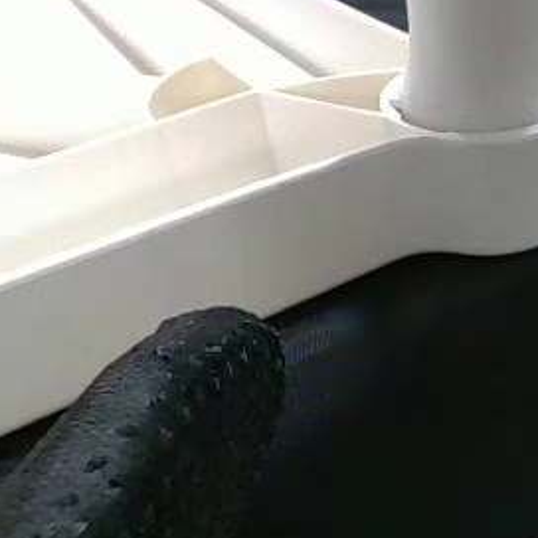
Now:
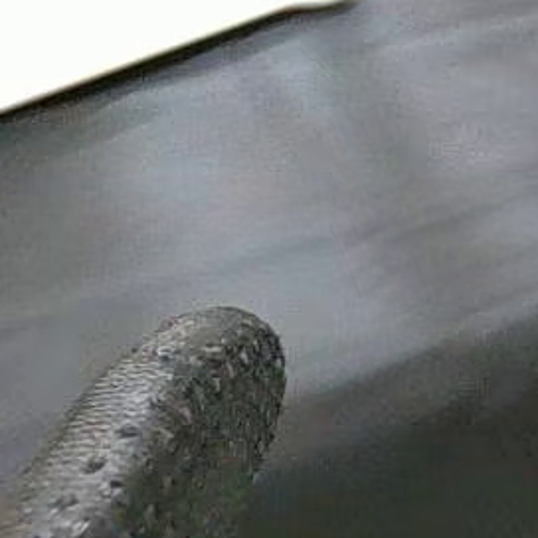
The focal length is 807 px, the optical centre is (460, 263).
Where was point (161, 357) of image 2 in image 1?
on the gripper
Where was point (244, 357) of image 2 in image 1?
on the gripper
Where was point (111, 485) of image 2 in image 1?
on the gripper
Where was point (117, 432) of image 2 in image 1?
on the gripper
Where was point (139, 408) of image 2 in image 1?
on the gripper
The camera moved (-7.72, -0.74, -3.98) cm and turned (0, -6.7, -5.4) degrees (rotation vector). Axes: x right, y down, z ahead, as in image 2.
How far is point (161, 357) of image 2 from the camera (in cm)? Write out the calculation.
In image 1: it moves with the camera, so can't triangulate
Depth ≈ 8.1 cm
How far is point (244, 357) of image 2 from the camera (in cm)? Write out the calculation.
In image 1: it moves with the camera, so can't triangulate
Depth ≈ 8.9 cm
